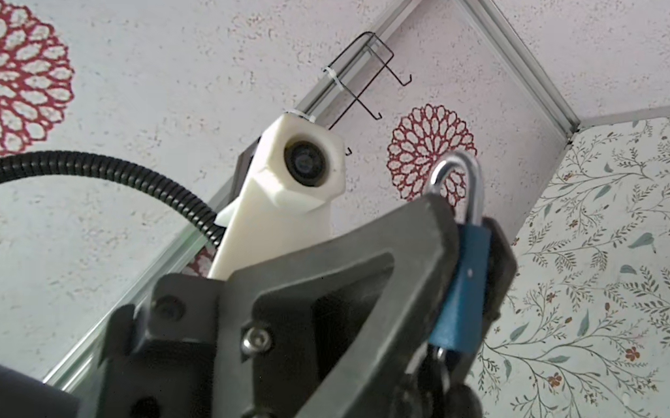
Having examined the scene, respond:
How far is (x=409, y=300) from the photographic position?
93 mm

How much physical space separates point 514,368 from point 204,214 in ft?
1.463

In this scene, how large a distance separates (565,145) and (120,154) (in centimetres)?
72.3

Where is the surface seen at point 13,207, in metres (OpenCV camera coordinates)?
(-0.339, -0.008, 0.576)

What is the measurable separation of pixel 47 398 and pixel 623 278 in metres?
0.504

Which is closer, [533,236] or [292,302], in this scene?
[292,302]

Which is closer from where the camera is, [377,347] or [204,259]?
[377,347]

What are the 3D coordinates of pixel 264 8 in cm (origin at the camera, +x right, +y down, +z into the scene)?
(-9.4, -26.6, 63.0)

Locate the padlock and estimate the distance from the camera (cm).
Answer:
(464,287), 9.5 cm

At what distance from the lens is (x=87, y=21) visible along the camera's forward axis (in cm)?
58.0

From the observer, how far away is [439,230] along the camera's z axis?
9.3 centimetres

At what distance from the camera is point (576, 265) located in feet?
1.733

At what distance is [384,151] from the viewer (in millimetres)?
687

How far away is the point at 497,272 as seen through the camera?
9.9 centimetres

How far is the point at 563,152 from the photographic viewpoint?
70.5 cm

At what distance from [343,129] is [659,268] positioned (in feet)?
1.487

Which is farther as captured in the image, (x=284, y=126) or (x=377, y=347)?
(x=284, y=126)

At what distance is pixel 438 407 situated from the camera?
9.6 cm
